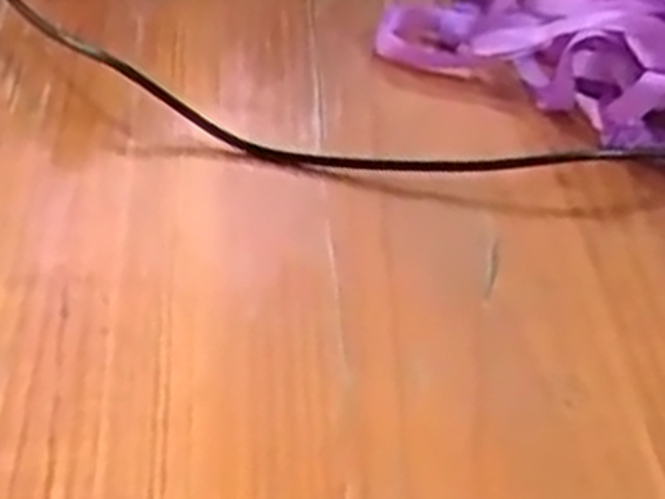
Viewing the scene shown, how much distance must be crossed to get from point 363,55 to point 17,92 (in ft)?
0.435

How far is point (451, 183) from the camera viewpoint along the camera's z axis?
1.277 feet

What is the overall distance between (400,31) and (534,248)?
12.3 cm

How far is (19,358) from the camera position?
302 millimetres

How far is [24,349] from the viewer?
0.305 m

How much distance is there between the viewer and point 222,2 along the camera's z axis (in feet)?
1.533

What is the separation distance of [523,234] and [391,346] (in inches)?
3.14

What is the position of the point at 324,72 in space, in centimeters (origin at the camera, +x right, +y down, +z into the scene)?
(-0.3, -6.7, 44.5)

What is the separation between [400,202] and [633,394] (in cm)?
10.1

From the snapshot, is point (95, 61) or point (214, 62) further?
point (214, 62)

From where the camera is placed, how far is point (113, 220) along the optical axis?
349mm

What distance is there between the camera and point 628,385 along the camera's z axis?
326mm

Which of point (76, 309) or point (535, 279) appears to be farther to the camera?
point (535, 279)

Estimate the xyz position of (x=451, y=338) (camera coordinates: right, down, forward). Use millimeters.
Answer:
(33, 25, 330)

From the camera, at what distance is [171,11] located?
461 mm

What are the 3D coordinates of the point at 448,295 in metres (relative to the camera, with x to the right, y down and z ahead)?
(0.034, 0.013, 0.346)

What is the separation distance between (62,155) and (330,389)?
0.131 meters

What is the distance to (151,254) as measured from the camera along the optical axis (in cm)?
33.9

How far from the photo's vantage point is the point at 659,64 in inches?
16.44

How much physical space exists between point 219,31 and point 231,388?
191 millimetres

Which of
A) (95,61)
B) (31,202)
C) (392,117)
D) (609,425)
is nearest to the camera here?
(609,425)

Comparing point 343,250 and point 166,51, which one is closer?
point 343,250

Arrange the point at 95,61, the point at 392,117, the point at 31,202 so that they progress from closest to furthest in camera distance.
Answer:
1. the point at 31,202
2. the point at 95,61
3. the point at 392,117
